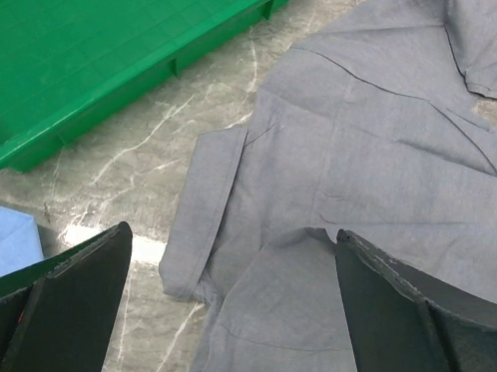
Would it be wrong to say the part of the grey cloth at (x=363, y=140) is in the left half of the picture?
Yes
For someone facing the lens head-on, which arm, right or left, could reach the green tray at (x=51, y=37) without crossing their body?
Right
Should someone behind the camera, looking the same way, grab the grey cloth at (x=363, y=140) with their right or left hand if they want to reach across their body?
Left
